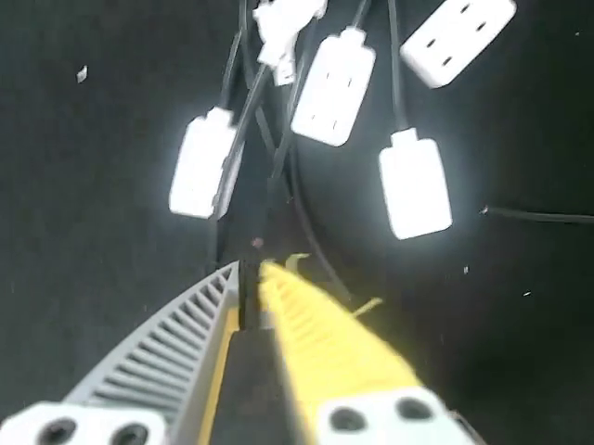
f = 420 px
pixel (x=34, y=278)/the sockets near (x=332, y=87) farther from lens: Pixel (x=34, y=278).
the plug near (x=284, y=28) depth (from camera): 0.213 meters.
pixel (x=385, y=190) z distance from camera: 0.237 meters.
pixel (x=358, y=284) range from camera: 0.250 meters.
